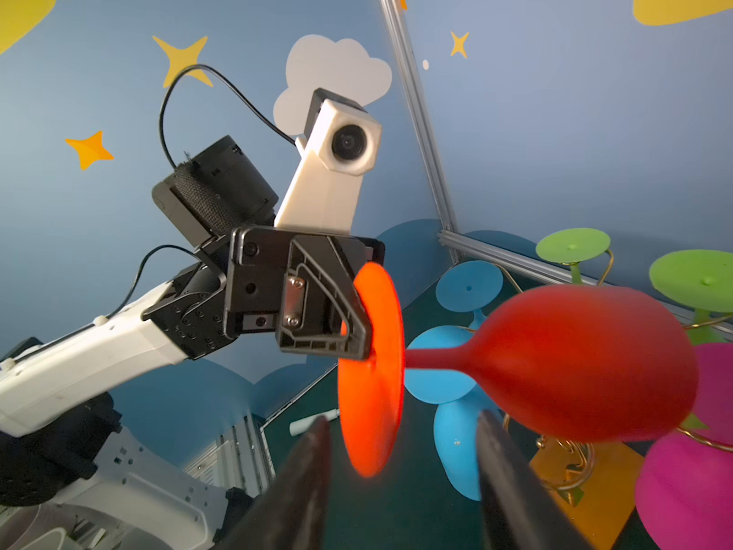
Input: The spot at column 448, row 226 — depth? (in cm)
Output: 92.6
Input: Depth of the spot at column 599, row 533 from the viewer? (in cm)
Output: 38.5
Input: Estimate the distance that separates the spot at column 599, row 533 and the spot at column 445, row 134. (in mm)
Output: 751
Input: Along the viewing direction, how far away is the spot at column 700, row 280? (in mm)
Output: 231
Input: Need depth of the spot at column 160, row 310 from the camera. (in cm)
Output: 27.7
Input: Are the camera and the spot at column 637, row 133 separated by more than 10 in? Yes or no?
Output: Yes.
